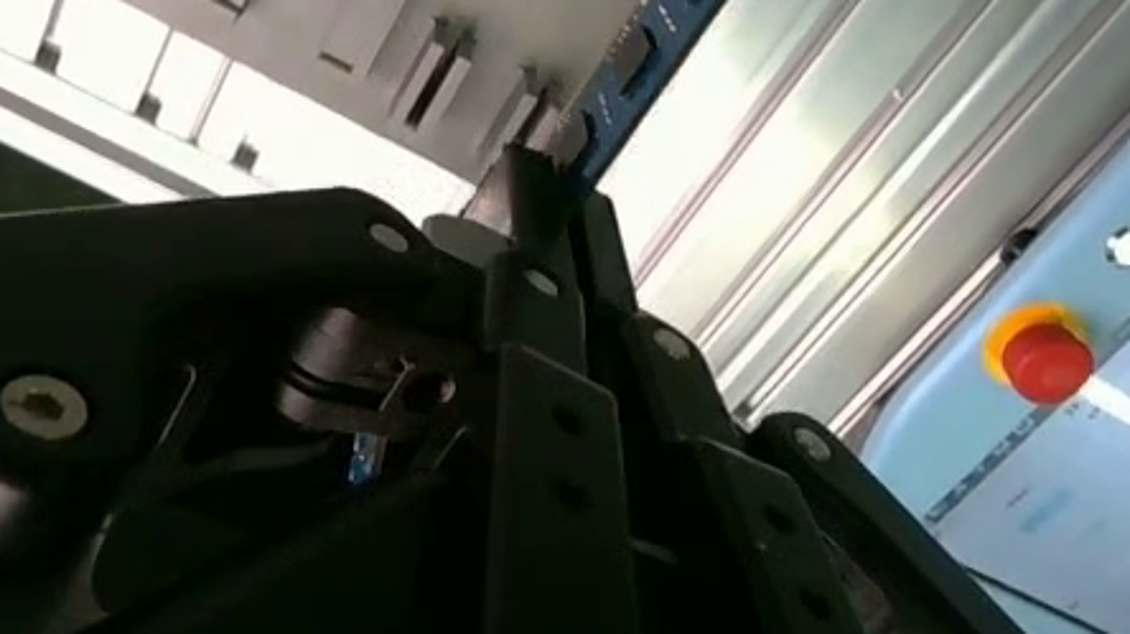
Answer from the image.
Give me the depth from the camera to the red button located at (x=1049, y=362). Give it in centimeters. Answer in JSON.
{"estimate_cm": 36.0}
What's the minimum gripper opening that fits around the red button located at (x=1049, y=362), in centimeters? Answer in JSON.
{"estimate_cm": 2.8}
